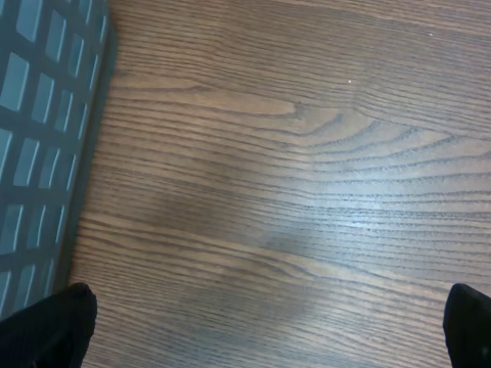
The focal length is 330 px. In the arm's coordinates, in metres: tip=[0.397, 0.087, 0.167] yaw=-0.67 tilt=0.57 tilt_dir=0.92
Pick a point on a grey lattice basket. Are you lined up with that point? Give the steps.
Grey lattice basket: pixel (26, 50)
Going straight down, the gripper lands at: (267, 252)
Gap right in the image ≈ -0.120 m
Gap up in the image ≈ 0.106 m
Image right, in the arm's axes = (cos(yaw), sin(yaw)) = (cos(-0.67), sin(-0.67)) = (0.784, -0.621)
Image up, in the arm's axes = (-sin(yaw), cos(yaw)) = (0.621, 0.784)
Move = gap right × image right + gap up × image up = -0.120 × (0.784, -0.621) + 0.106 × (0.621, 0.784) = (-0.028, 0.158) m
Target = tip + move = (0.397, 0.087) + (-0.028, 0.158) = (0.369, 0.245) m
Length of the move = √((-0.028)² + 0.158²) = 0.160 m
Lined up (within 0.02 m)? 0.160 ≥ 0.02, so no
